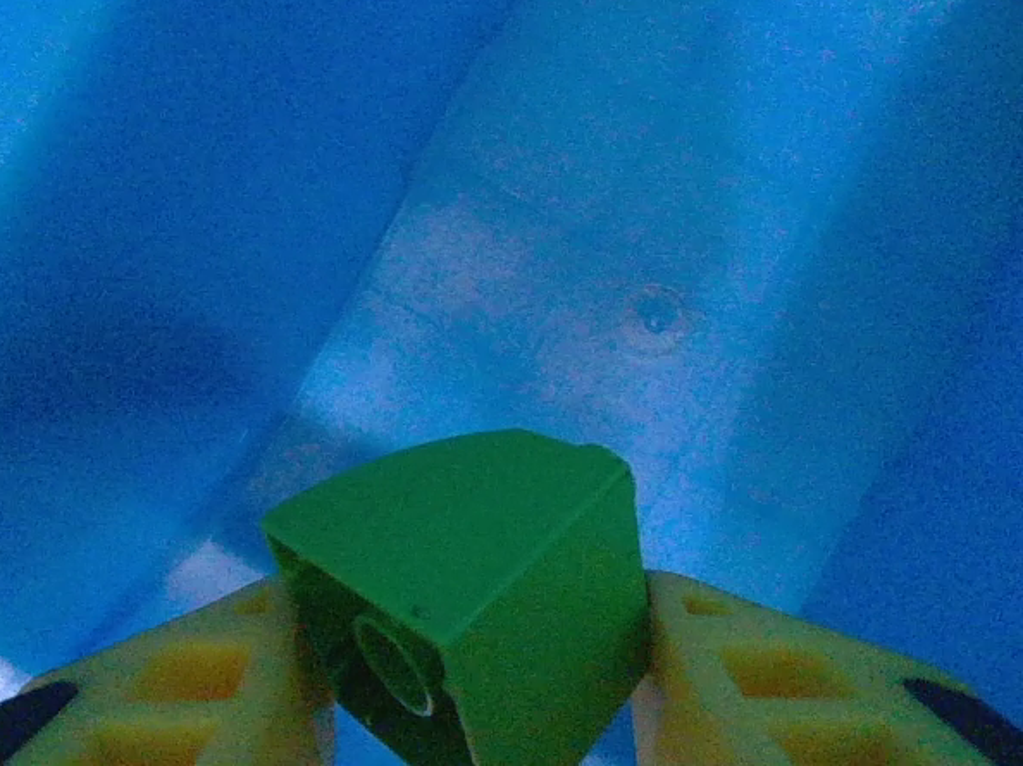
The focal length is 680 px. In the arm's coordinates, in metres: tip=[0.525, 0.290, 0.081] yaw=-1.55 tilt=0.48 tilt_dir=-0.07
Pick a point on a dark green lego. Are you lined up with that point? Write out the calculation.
Dark green lego: at (462, 572)
Spot straight below the gripper: (484, 610)
Error right in the image ~ -0.004 m
Error up in the image ~ 0.014 m
Image right, in the arm's axes = (cos(yaw), sin(yaw)) = (cos(-1.55), sin(-1.55)) = (0.021, -1.000)
Image up, in the arm's axes = (-sin(yaw), cos(yaw)) = (1.000, 0.021)
Move = error right * image right + error up * image up = -0.004 * (0.021, -1.000) + 0.014 * (1.000, 0.021) = (0.014, 0.004) m
New position = tip + move = (0.525, 0.290) + (0.014, 0.004) = (0.539, 0.294) m
Distance to move = sqrt(0.014**2 + 0.004**2) = 0.015 m
Lined up (within 0.02 m)? 0.015 < 0.02, so yes
